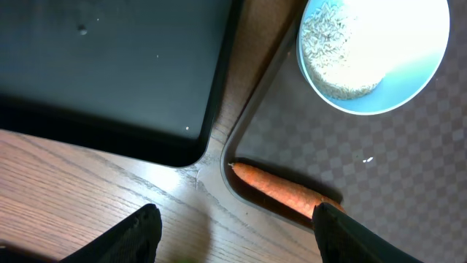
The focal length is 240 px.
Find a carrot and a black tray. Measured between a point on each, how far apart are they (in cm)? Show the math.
Carrot: at (300, 198), depth: about 23.4 cm
Black tray: at (114, 65), depth: about 21.9 cm
Gap across the image: about 21.8 cm
Depth gap = 23.4 - 21.9 = 1.5 cm
Distance = sqrt(gap across the image^2 + depth gap^2) = sqrt(21.8^2 + 1.5^2) = 21.9 cm
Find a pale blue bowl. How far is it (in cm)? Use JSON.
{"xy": [419, 28], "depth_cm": 19.8}
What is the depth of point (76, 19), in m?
0.209
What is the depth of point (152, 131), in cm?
23.4
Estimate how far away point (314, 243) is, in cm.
27.8
